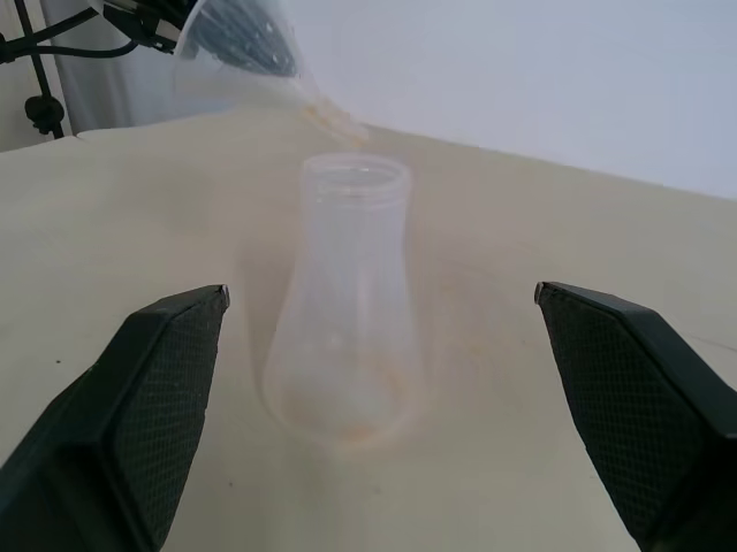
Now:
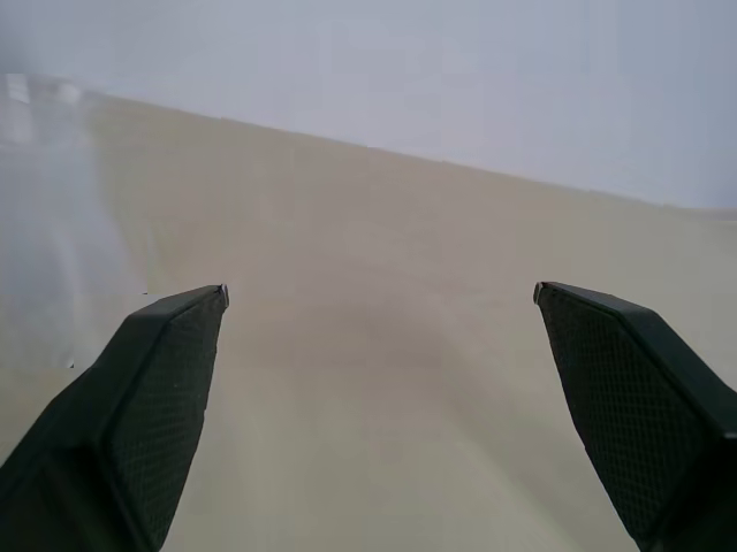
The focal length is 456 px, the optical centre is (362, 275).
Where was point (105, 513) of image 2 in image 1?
on the gripper
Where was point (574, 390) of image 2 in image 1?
on the gripper
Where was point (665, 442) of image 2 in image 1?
on the gripper
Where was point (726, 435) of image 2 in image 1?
on the gripper
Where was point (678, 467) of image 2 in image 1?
on the gripper
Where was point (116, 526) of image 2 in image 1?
on the gripper
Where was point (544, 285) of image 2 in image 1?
on the gripper
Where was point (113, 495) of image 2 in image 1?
on the gripper
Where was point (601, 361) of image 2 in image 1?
on the gripper
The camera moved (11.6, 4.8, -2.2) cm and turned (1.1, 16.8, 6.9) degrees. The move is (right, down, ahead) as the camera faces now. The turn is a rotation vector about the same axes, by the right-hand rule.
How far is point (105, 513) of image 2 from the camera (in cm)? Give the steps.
Match in image 1: it moves with the camera, so can't triangulate
Depth ~ 5.9 cm
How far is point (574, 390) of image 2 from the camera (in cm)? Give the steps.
Match in image 1: it moves with the camera, so can't triangulate
Depth ~ 8.6 cm
